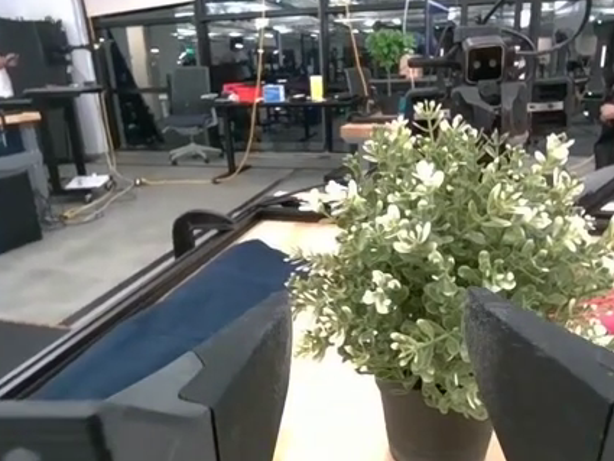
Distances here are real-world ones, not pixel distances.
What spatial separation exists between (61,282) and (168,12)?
10.640 ft

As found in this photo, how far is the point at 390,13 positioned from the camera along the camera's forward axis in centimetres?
436.7

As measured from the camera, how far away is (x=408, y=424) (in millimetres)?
273

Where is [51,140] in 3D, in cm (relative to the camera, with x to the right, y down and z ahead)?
(-242.0, -84.9, 454.8)

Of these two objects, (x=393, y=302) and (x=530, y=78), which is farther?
(x=530, y=78)

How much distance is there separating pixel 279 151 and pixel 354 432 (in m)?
4.94

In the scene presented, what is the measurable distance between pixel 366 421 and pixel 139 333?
0.24m

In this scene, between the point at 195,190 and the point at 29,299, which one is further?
the point at 195,190

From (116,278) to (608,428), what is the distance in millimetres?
3195

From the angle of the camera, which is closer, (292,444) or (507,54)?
(292,444)

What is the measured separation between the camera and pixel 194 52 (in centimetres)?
496.8

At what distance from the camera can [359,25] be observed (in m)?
4.47

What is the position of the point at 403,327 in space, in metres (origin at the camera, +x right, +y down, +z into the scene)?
(0.042, 0.042, 0.199)

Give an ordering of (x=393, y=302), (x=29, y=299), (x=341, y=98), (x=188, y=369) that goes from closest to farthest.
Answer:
1. (x=188, y=369)
2. (x=393, y=302)
3. (x=29, y=299)
4. (x=341, y=98)

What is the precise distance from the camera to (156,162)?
18.223 ft

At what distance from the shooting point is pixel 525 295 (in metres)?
0.20

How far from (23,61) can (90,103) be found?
0.80 meters

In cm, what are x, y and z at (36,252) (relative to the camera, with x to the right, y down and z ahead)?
(-197.2, 15.9, 351.7)

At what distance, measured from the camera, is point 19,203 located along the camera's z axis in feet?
11.80

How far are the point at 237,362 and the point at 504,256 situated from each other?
161 mm

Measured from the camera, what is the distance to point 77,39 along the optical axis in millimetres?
4842

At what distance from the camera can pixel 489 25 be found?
0.57 meters

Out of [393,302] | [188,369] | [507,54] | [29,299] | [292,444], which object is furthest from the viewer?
[29,299]
